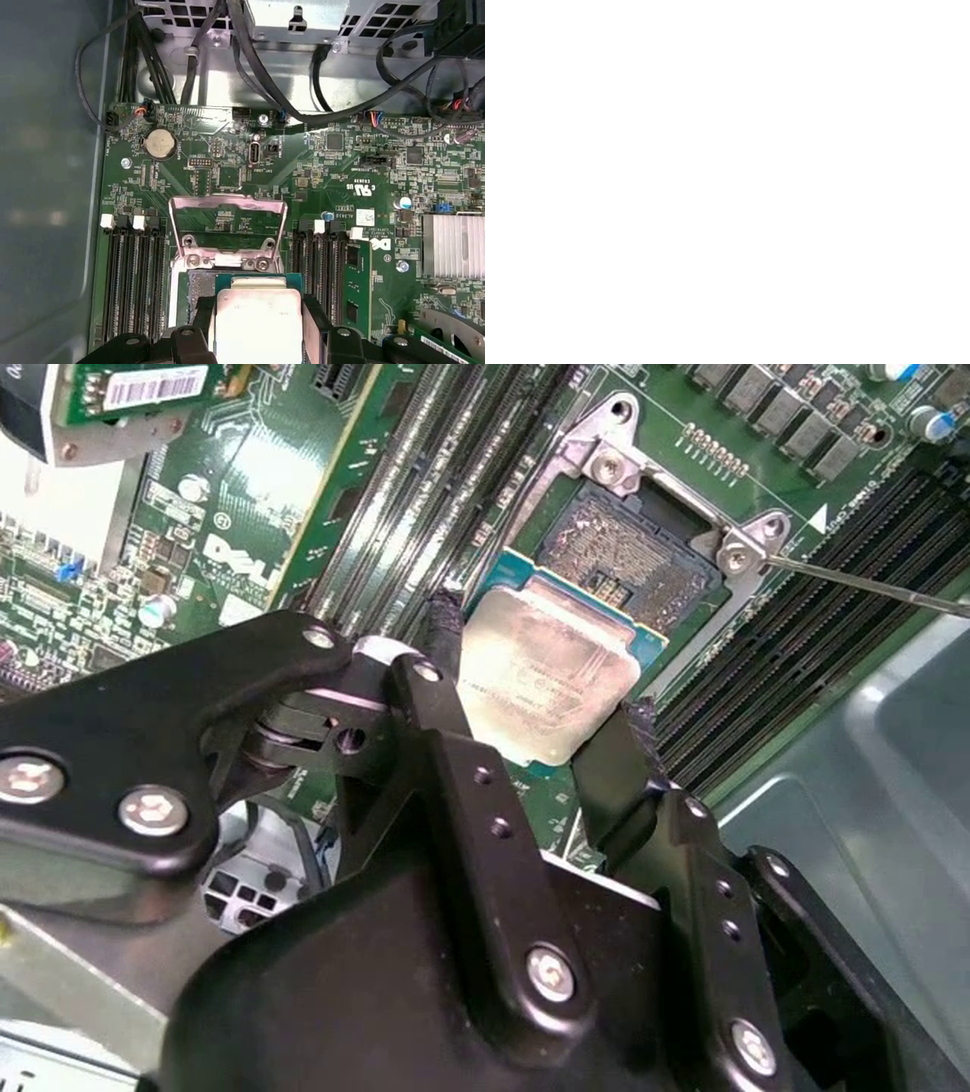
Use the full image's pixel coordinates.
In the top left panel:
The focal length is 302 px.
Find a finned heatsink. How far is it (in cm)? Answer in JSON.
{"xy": [455, 245], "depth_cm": 19.8}
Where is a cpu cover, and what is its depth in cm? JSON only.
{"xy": [228, 202], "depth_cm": 20.3}
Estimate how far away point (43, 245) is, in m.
0.151
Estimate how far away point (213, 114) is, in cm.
21.4
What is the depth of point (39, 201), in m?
0.146
